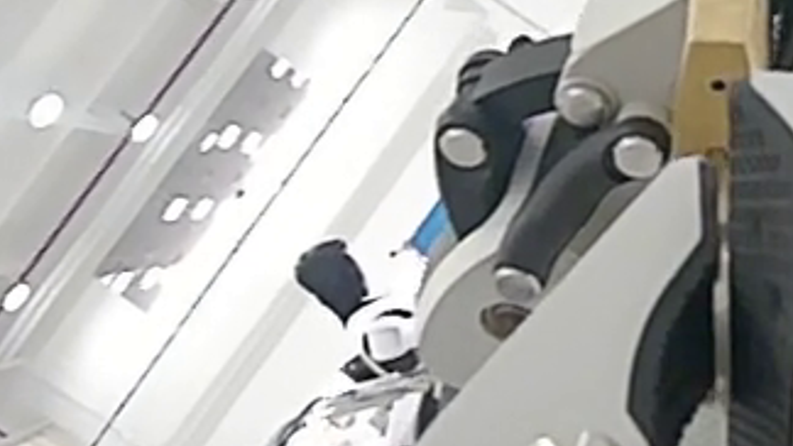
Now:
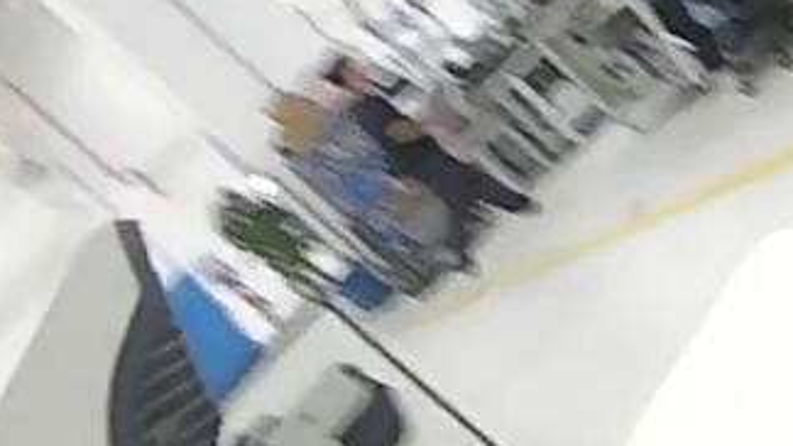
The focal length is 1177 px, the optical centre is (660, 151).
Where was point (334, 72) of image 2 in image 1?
out of view
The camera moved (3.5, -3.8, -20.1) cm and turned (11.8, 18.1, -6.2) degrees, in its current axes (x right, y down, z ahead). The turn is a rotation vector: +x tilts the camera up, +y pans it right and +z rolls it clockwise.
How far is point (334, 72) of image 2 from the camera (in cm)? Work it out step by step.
Same point in image 1: out of view, so can't triangulate
Depth by eye ≈ 553.1 cm
